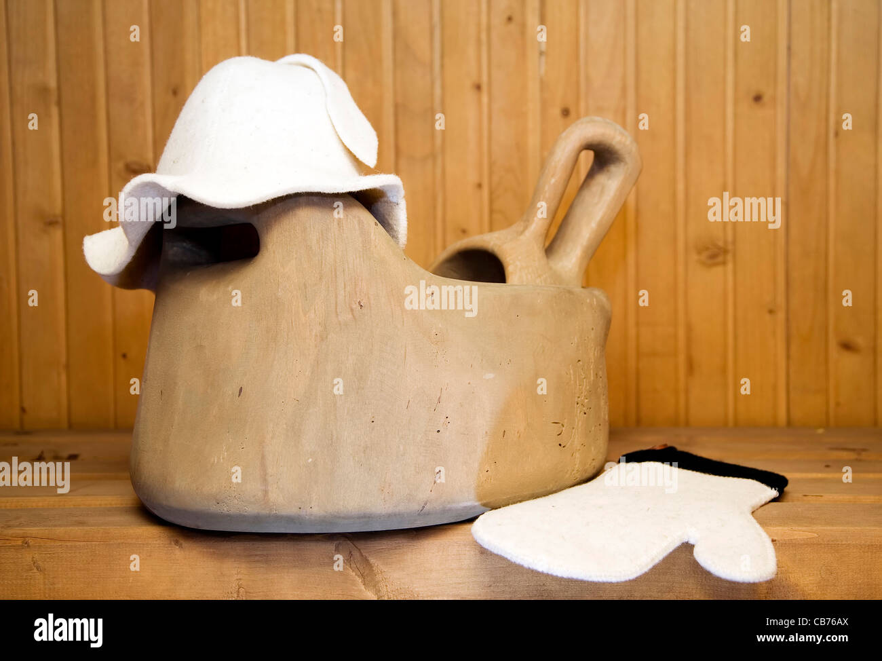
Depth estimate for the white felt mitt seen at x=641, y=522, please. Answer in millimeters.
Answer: roughly 789 millimeters
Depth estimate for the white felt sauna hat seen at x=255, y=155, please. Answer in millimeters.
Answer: roughly 787 millimeters
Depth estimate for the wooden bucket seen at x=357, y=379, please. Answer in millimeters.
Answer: roughly 781 millimeters
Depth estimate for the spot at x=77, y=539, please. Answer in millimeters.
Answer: roughly 805 millimeters
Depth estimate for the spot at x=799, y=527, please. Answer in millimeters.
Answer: roughly 808 millimeters
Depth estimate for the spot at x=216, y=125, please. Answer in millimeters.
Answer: roughly 800 millimeters
